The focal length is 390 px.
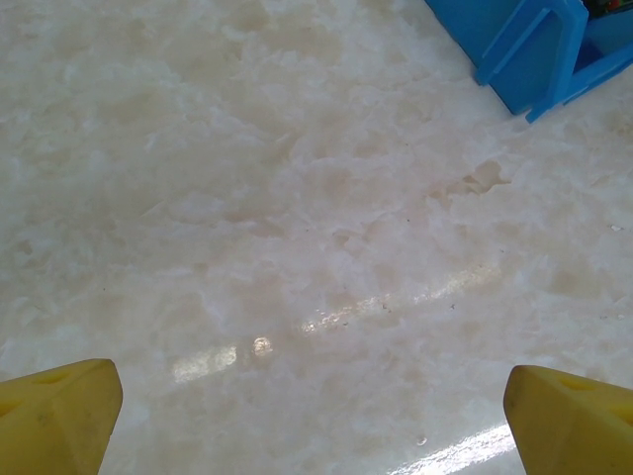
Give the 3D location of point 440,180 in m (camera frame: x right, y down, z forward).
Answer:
(0.120, -0.055, 0.358)

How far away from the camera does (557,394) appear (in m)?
0.08

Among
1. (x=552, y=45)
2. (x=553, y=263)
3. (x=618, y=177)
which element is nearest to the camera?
(x=552, y=45)

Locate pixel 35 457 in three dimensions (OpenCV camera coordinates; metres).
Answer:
(-0.046, 0.037, 0.065)

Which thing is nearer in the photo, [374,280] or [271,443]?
[271,443]

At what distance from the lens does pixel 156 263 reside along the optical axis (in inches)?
12.82

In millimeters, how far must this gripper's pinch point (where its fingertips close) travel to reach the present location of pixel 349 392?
237

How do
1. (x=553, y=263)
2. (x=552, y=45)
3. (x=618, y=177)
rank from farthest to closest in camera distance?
(x=618, y=177) → (x=553, y=263) → (x=552, y=45)

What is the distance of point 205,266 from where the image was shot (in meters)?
0.33

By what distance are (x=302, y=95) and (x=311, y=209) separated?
113 millimetres

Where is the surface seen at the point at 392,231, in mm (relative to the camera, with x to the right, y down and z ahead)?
(73, -9, 344)

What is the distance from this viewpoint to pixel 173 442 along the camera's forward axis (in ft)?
0.97

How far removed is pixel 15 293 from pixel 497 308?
0.40m

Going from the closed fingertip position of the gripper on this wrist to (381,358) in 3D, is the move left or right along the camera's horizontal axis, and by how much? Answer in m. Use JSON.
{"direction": "right", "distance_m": 0.058}

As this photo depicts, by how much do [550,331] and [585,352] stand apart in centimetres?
3.4

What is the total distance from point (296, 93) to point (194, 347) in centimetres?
24.6

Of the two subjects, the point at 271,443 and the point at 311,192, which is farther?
the point at 311,192

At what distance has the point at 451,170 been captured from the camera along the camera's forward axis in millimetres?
361

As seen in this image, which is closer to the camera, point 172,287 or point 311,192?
point 172,287

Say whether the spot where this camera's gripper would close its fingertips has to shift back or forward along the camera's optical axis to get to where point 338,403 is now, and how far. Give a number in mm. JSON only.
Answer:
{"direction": "forward", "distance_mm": 216}

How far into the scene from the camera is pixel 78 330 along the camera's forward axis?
310 millimetres

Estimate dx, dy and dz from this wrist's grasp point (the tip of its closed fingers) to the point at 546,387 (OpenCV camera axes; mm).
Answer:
(49, -3, -12)

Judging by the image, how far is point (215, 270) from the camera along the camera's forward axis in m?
0.33

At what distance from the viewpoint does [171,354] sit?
12.20 inches

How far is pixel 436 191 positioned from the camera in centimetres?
35.5

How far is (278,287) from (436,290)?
0.446ft

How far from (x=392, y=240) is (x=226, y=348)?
16.7 centimetres
